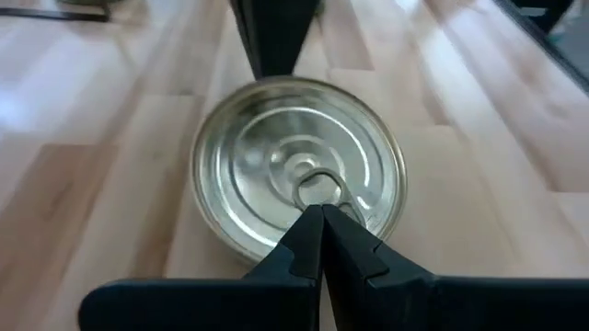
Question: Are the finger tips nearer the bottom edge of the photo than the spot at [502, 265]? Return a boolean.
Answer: False

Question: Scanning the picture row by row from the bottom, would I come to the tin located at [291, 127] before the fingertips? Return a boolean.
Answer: False

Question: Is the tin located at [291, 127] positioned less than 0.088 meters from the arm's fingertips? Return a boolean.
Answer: True

